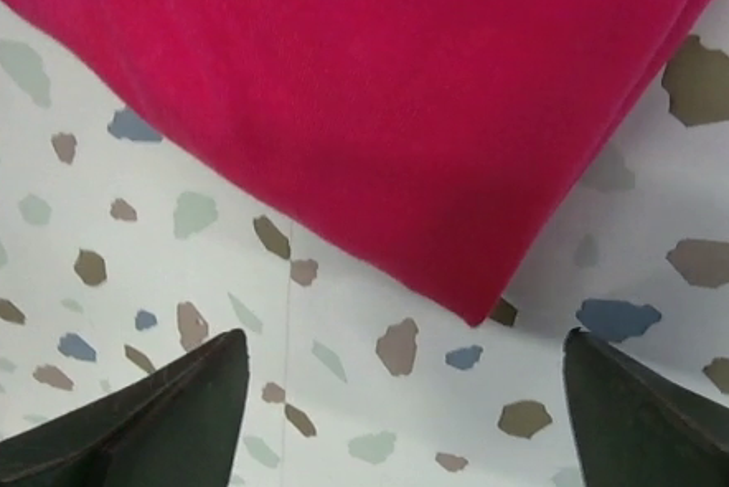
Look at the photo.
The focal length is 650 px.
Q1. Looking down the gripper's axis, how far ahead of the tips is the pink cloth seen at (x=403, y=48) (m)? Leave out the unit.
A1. 0.029

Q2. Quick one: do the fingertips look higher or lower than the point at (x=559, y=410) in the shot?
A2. higher

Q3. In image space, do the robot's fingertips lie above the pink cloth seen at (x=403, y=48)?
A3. no

